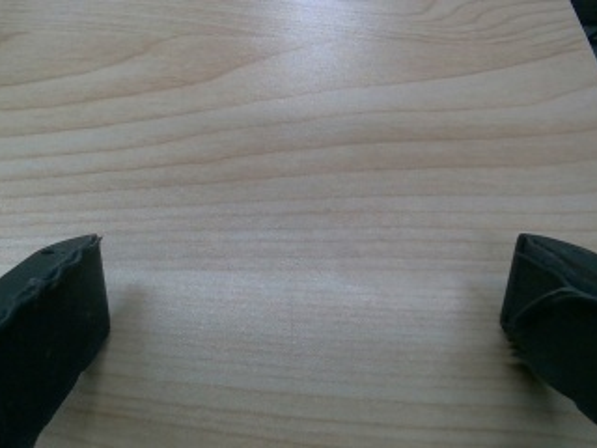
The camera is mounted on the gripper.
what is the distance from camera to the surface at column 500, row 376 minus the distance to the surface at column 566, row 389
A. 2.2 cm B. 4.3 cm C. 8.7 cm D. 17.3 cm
A. 2.2 cm
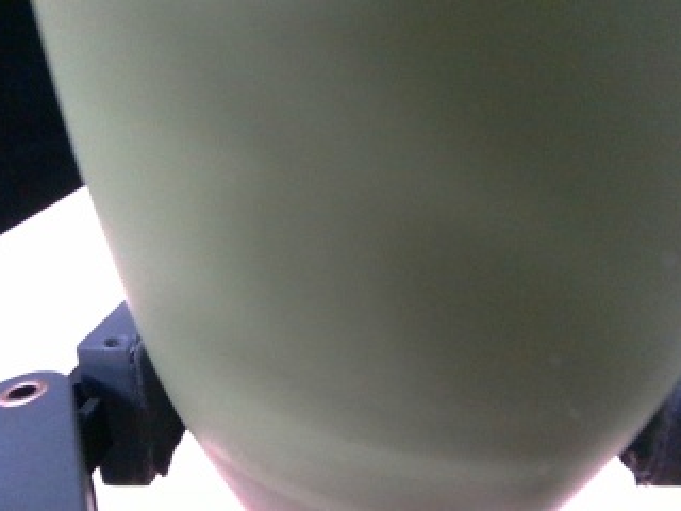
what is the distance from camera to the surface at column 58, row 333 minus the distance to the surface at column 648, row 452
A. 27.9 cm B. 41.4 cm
A. 27.9 cm
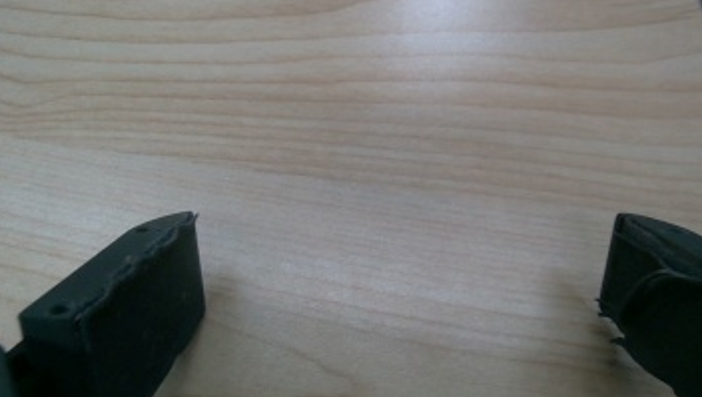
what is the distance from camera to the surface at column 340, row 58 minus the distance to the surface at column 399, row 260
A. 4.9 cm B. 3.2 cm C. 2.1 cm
B. 3.2 cm
